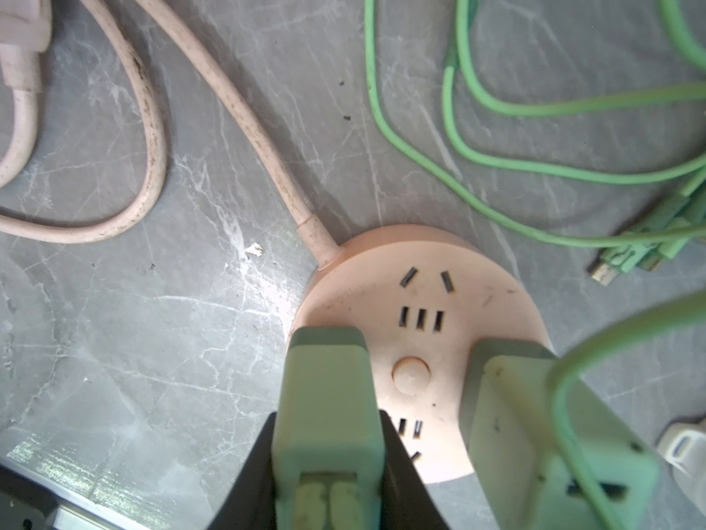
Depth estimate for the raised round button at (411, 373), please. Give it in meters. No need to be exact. 0.11 meters
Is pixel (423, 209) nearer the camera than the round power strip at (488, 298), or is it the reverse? The round power strip at (488, 298)
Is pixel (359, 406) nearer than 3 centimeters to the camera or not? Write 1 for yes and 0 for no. 0
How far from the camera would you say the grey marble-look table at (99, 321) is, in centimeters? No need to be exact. 15 centimeters
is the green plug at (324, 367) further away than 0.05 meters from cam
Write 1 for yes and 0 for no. 1
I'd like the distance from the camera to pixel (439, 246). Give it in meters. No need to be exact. 0.10 meters
